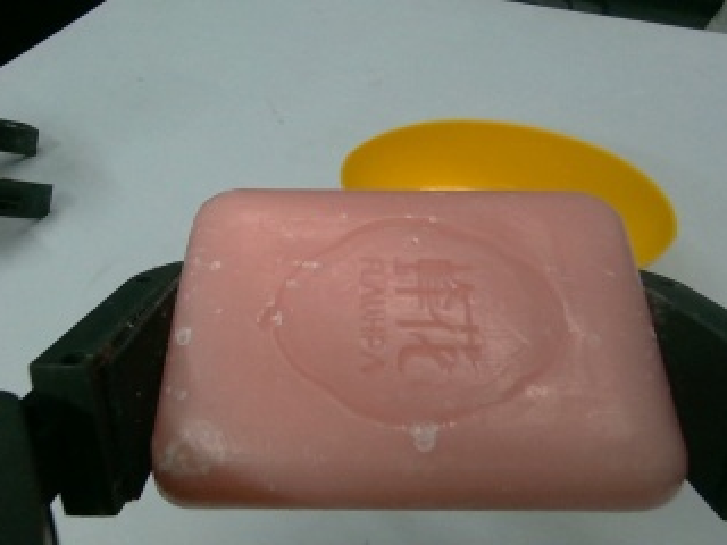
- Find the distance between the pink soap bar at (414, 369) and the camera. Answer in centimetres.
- 7.1 cm
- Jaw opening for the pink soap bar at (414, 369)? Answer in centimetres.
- 4.9 cm
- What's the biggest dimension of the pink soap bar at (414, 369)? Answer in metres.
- 0.074 m
